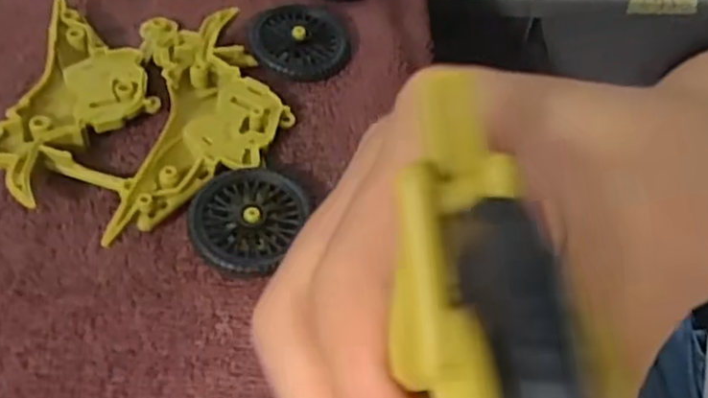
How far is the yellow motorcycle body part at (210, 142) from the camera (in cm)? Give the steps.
Edge pixels: (152, 18), (152, 230)
True size: about 7.5 cm
Apparent size = 230 - 18 = 212 px
Focal length: about 700 px
Distance = focal length * true size / apparent size = 700 * 7.5 / 212 = 24.8 cm
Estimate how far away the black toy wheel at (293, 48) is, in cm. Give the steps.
Edge pixels: (247, 43), (352, 43)
True size: about 4.0 cm
Apparent size = 352 - 247 = 105 px
Distance = focal length * true size / apparent size = 700 * 4.0 / 105 = 26.7 cm
